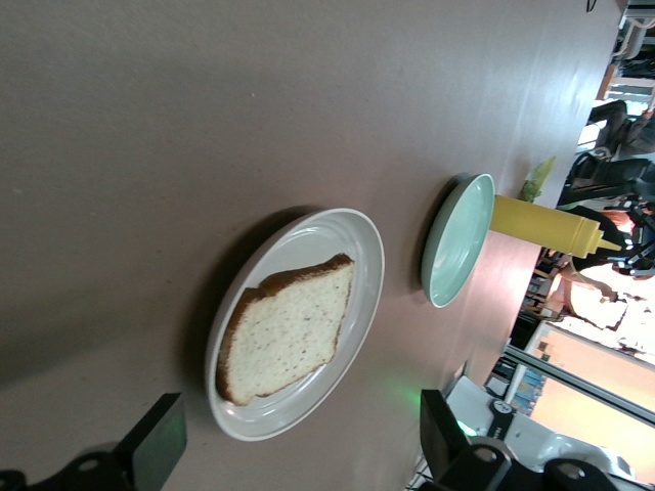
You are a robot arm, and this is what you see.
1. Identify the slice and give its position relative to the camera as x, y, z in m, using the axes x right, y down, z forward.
(-0.038, 0.065, 0.302)
